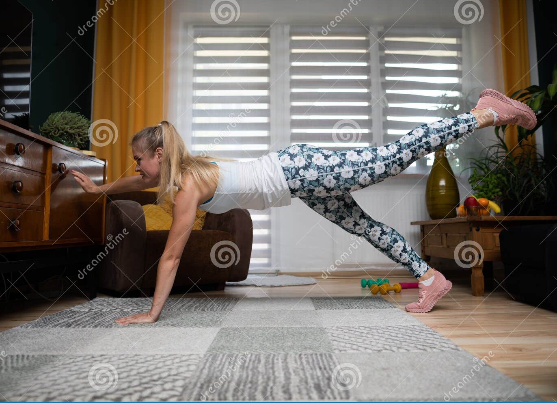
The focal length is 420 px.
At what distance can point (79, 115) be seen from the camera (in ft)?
8.74

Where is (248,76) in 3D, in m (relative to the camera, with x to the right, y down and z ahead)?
(-0.28, -1.15, 3.93)

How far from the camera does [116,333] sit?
1.46 meters

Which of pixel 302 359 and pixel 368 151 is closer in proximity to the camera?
pixel 302 359

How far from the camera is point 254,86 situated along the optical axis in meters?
3.92

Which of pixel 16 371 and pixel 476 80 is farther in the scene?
pixel 476 80

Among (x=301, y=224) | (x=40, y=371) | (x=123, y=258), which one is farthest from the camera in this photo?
(x=301, y=224)

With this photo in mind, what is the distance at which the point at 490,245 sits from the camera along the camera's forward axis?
2.46 meters

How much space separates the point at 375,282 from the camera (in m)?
2.86

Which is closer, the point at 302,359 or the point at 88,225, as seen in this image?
the point at 302,359

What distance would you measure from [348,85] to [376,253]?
5.18 ft

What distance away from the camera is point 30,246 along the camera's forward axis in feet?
5.88

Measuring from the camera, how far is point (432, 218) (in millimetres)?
3517

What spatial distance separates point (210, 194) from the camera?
177 cm

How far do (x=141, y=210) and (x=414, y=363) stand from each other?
64.3 inches

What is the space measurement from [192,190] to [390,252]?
0.97 metres

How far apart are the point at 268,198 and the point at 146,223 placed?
1065mm

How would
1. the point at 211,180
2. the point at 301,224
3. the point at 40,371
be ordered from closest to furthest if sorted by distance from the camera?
1. the point at 40,371
2. the point at 211,180
3. the point at 301,224

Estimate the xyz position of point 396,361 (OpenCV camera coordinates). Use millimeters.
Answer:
(311, 421, 1104)

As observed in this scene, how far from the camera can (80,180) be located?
2091 mm

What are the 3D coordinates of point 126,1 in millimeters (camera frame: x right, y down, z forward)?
(-1389, -1833, 3902)

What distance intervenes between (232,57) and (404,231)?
225 centimetres

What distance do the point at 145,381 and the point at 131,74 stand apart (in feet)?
11.0
